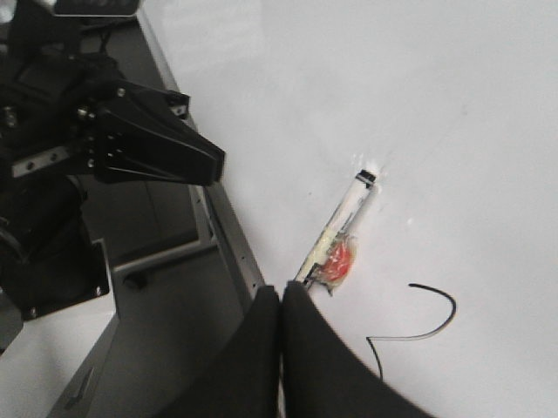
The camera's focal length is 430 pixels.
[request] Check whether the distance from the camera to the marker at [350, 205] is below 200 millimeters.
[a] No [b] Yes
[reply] a
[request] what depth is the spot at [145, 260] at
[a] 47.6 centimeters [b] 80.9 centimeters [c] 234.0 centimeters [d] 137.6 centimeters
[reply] d
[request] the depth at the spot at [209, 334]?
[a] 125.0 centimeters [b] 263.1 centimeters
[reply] a
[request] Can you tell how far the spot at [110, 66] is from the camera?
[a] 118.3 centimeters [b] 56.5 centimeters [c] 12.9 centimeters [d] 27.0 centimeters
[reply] d
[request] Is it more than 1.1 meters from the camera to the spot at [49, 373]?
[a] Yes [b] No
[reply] b
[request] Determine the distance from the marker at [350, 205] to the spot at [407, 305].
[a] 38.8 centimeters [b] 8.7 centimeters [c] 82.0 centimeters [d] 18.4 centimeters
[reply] b
